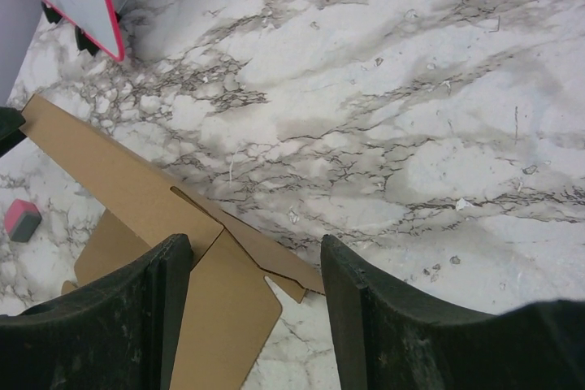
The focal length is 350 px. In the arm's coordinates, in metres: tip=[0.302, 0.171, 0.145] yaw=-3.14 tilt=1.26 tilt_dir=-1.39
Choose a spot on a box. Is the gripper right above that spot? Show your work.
Box: pixel (156, 209)
Where the gripper would land: (346, 275)
Error right in the picture ≈ -0.051 m
Error up in the picture ≈ 0.020 m
Picture right, in the arm's axes = (cos(yaw), sin(yaw)) = (cos(-3.14), sin(-3.14)) = (-1.000, -0.002)
Picture up, in the arm's axes = (-sin(yaw), cos(yaw)) = (0.002, -1.000)
Move = error right * picture right + error up * picture up = -0.051 * (-1.000, -0.002) + 0.020 * (0.002, -1.000) = (0.051, -0.020) m
Goal = tip + move = (0.302, 0.171) + (0.051, -0.020) = (0.353, 0.151) m
Distance to move = sqrt(0.051^2 + (-0.020)^2) = 0.055 m
Lined up (within 0.02 m)? 0.055 >= 0.02, so no
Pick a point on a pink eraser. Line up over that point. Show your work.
Pink eraser: pixel (22, 218)
Where the gripper would land: (346, 275)
Error right in the picture ≈ -0.415 m
Error up in the picture ≈ 0.096 m
Picture right, in the arm's axes = (cos(yaw), sin(yaw)) = (cos(-3.14), sin(-3.14)) = (-1.000, -0.002)
Picture up, in the arm's axes = (-sin(yaw), cos(yaw)) = (0.002, -1.000)
Move = error right * picture right + error up * picture up = -0.415 * (-1.000, -0.002) + 0.096 * (0.002, -1.000) = (0.415, -0.095) m
Goal = tip + move = (0.302, 0.171) + (0.415, -0.095) = (0.717, 0.076) m
Distance to move = sqrt(0.415^2 + (-0.095)^2) = 0.426 m
Lined up before the move (within 0.02 m)? 0.426 >= 0.02, so no
